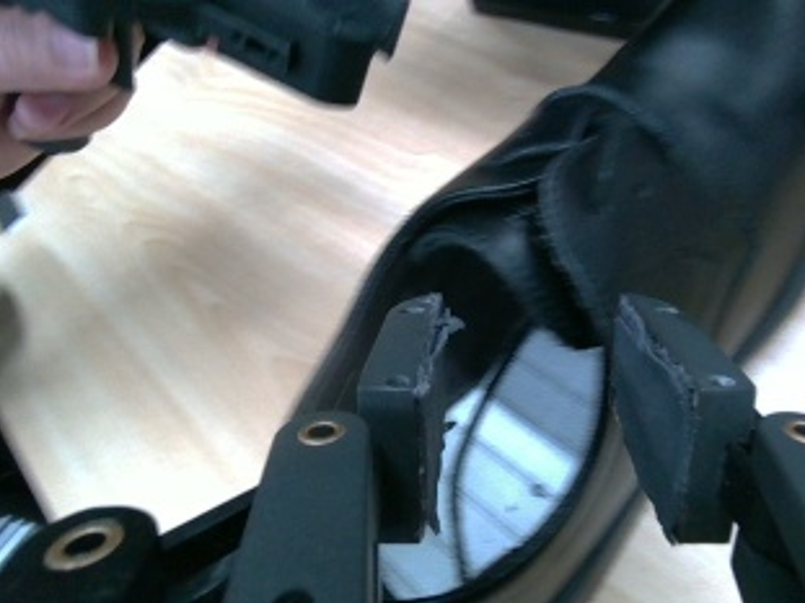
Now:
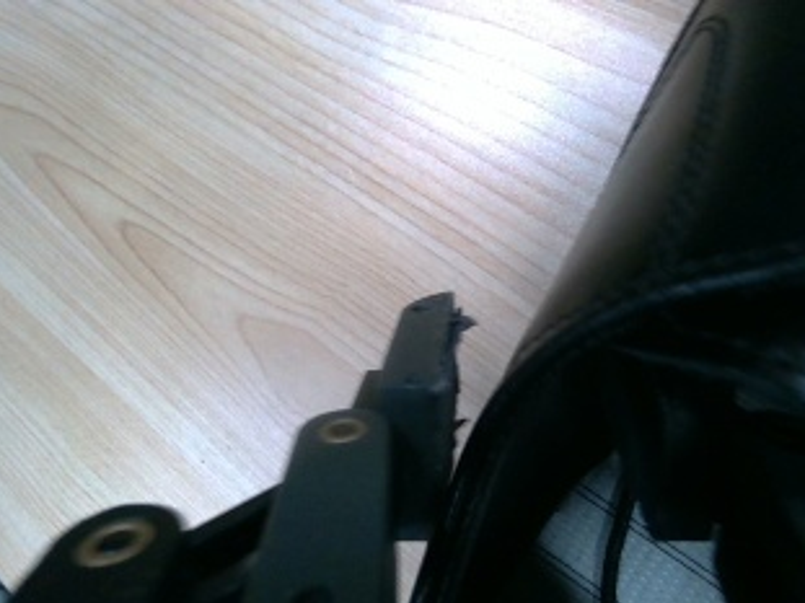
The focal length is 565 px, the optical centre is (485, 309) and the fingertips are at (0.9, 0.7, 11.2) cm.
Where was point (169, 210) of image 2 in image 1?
[244, 297]
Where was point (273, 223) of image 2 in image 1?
[307, 302]
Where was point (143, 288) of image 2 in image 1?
[219, 343]
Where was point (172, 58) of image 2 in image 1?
[264, 213]
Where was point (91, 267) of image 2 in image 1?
[189, 332]
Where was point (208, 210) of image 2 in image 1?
[268, 296]
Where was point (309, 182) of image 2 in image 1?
[332, 279]
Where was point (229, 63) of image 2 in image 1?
[297, 215]
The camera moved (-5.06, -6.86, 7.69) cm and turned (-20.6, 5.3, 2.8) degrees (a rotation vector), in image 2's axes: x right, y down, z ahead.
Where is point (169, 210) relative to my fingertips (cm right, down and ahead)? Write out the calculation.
In image 1: (244, 297)
Lens distortion: small
Without the rotation = (244, 297) rotated by (20.6, -5.3, -2.8) degrees = (152, 92)
Shift in y = 92 − 210 = -118 px
Pixels from centre = 92 − 309 = -217 px
Depth = (focal length × move down − pixels from centre × move ahead) ÷ shift = (565 × (-6.86) − (-217) × 7.69) ÷ (-118) = (-3875.9 − (-1668.73)) ÷ (-118) = -2207.17 ÷ (-118) = 18.7 cm
Right of the camera = (x − centre x) × depth ÷ focal length = (169 − 485) × 18.7 ÷ 565 = -10.5 cm
Down from the camera = (y − centre y) × depth ÷ focal length = (210 − 309) × 18.7 ÷ 565 = -3.3 cm
Offset = (right, down, depth) − fingertips = (-10.5, -3.3, 18.7) − (0.9, 0.7, 11.2) = (-11.4, -4.0, 7.5) cm
Between the fingers? no
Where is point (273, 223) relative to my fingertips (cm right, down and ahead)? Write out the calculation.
In image 1: (307, 302)
Lens distortion: small
Without the rotation = (307, 302) rotated by (20.6, -5.3, -2.8) degrees = (226, 96)
Shift in y = 96 − 223 = -127 px
Pixels from centre = 96 − 309 = -213 px
Depth = (focal length × move down − pixels from centre × move ahead) ÷ shift = (565 × (-6.86) − (-213) × 7.69) ÷ (-127) = (-3875.9 − (-1637.97)) ÷ (-127) = -2237.93 ÷ (-127) = 17.6 cm
Right of the camera = (x − centre x) × depth ÷ focal length = (273 − 485) × 17.6 ÷ 565 = -6.6 cm
Down from the camera = (y − centre y) × depth ÷ focal length = (223 − 309) × 17.6 ÷ 565 = -2.7 cm
Offset = (right, down, depth) − fingertips = (-6.6, -2.7, 17.6) − (0.9, 0.7, 11.2) = (-7.5, -3.4, 6.4) cm
Between the fingers? no
